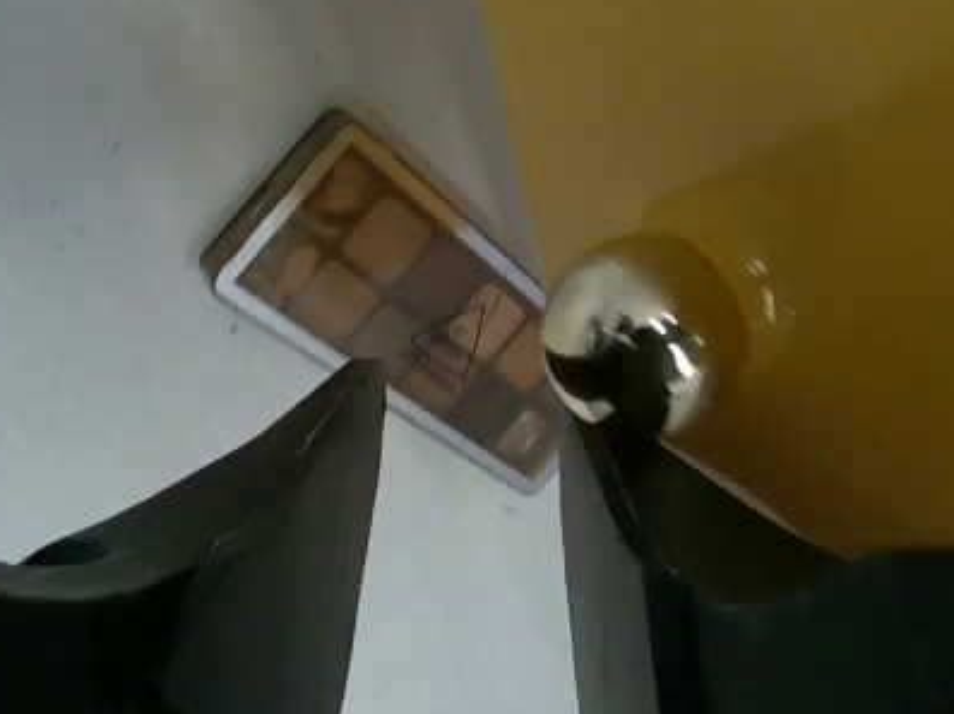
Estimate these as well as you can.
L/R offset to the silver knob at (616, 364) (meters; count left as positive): -0.020
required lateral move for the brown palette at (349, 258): left
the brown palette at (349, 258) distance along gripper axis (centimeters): 6.5
